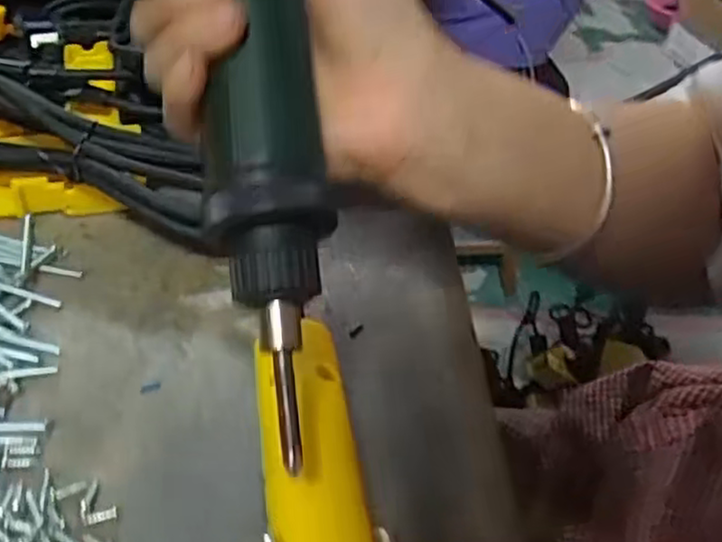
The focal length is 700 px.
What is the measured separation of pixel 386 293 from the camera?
0.359 m

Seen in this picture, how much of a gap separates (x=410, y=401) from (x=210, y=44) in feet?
0.598

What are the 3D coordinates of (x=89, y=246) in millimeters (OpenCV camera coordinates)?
(-150, -13, 369)

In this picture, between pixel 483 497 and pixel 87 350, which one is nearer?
pixel 483 497

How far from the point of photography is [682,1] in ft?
8.377

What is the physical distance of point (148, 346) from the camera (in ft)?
1.060

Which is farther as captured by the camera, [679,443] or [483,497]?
[679,443]

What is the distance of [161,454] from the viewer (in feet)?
0.913

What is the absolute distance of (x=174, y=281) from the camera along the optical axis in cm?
35.5

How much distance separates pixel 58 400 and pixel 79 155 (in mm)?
132

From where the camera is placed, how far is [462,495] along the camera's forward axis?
28.5 centimetres

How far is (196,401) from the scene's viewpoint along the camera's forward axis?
0.300 meters

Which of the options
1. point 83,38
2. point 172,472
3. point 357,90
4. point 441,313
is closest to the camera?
point 357,90

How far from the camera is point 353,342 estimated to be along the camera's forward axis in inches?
13.30

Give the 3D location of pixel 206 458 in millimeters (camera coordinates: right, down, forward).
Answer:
(-62, 73, 278)

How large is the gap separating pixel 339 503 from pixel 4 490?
13.1 centimetres

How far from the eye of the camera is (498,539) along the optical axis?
270mm

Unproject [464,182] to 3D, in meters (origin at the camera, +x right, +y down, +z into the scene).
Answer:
(0.037, -0.033, 0.262)

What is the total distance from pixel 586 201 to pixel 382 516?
146 mm

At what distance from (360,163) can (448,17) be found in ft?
3.069

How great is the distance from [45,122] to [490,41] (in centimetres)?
97.7

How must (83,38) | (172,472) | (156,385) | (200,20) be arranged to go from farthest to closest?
1. (83,38)
2. (156,385)
3. (172,472)
4. (200,20)

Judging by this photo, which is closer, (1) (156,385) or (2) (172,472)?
(2) (172,472)
